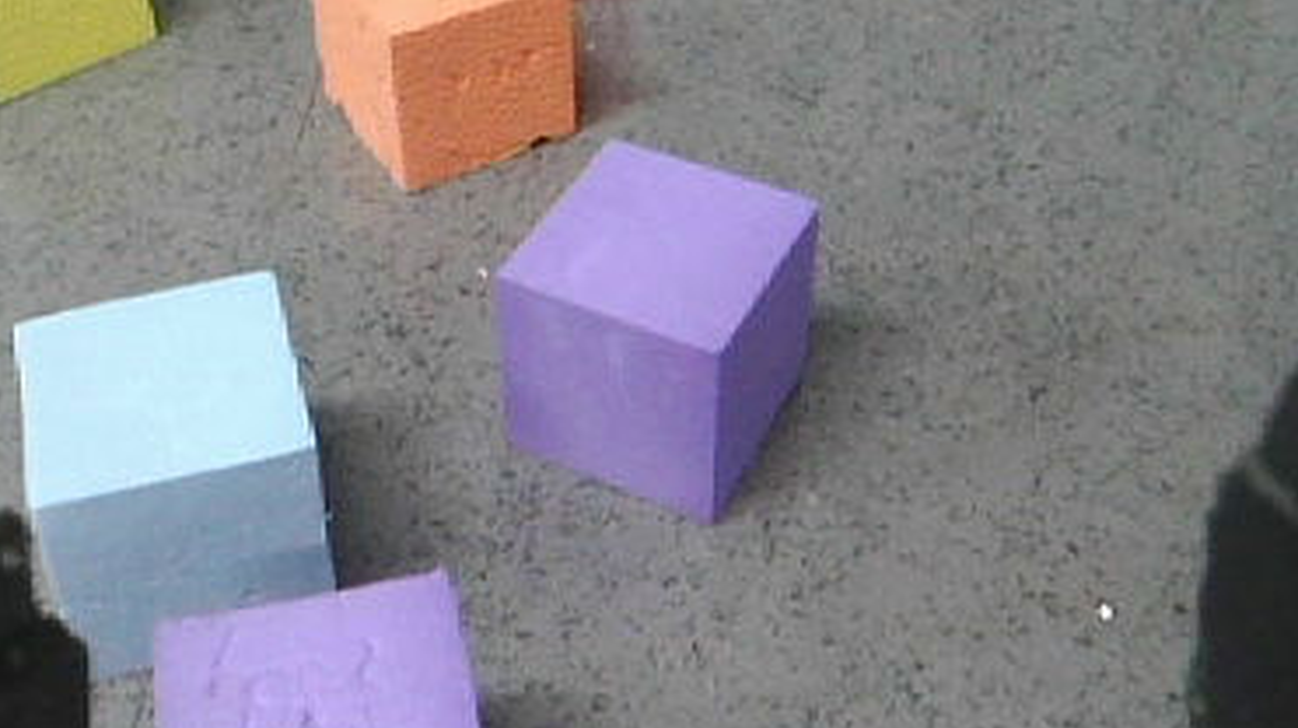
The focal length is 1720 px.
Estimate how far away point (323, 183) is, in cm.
53.2
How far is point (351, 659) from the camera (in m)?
0.33
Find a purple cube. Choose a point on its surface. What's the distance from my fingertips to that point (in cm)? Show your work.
Where the fingertips would meet: pixel (634, 621), depth ~ 11.7 cm
Purple cube: pixel (652, 302), depth ~ 40.1 cm
Ahead = object depth - fingertip depth = 40.1 - 11.7 = 28.4 cm
Right of the fingertips ~ 1.1 cm
Down from the fingertips ~ 0.4 cm
Straight-line distance = sqrt(ahead**2 + right**2 + down**2) = sqrt(28.4**2 + 1.1**2 + 0.4**2) = 28.4 cm
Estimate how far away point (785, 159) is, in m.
0.54
